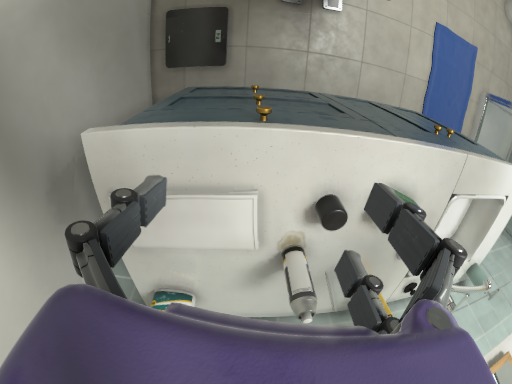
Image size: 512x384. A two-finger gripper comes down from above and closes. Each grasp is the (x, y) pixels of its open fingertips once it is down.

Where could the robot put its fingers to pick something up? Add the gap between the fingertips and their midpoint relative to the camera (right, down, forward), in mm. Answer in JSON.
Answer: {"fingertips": [[312, 218], [346, 199]], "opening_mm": 67, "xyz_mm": [124, 29, 376]}

